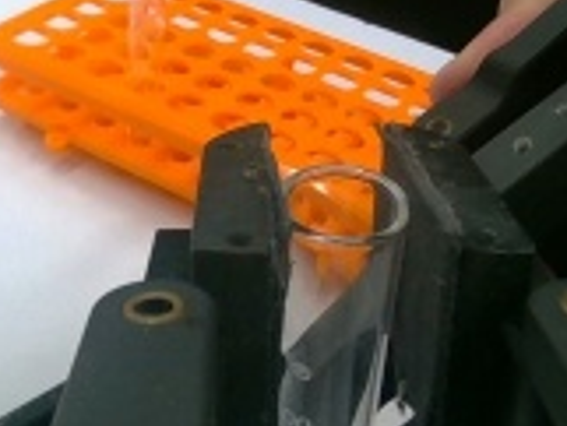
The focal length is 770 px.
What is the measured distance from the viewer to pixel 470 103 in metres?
0.140

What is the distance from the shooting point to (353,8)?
118.4cm

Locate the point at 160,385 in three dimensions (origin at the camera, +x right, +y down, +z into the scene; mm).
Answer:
(-10, 14, 63)

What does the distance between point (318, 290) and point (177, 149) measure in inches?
9.69

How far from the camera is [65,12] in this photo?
0.382 meters

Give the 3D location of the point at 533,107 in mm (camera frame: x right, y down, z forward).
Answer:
(46, -19, 141)

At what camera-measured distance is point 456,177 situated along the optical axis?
9.3 centimetres

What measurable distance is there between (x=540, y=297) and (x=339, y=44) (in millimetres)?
333

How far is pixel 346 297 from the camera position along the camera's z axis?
0.090m

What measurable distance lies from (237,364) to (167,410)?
0.075ft

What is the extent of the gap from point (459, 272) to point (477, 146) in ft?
0.218

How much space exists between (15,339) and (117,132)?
0.116 meters

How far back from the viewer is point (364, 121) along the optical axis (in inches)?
13.58

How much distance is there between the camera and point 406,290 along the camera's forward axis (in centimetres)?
9.0

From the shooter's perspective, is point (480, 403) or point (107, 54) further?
point (107, 54)

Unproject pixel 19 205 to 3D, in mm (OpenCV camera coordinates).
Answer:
(-119, -3, 338)

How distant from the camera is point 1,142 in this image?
36.9cm

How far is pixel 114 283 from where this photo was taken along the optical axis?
0.312 meters

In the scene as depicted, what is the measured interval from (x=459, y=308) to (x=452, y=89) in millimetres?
82
